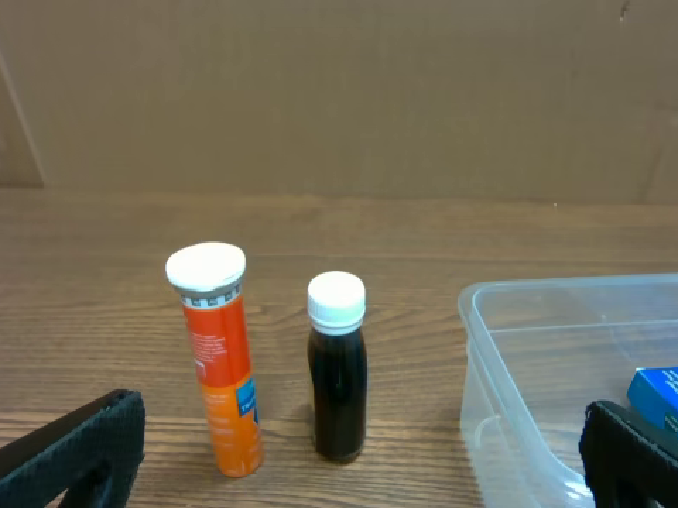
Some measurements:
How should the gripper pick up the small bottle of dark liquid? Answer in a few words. Grip its sides gently, keeping it upright.
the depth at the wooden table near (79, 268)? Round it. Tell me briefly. Roughly 18in.
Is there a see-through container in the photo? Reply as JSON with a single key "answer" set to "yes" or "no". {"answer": "yes"}
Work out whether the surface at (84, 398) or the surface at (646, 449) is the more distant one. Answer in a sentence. The surface at (84, 398) is further away.
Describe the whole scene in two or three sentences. An orange tube with a white lid and a small dark bottle with a white cap stand upright on a wooden surface. To the right is a clear plastic bin with a blue item inside. Black gripper fingers show at the lower left and right edges, and a plain brown panel fills the background.
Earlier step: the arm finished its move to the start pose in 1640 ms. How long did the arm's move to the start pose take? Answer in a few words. 1640 ms
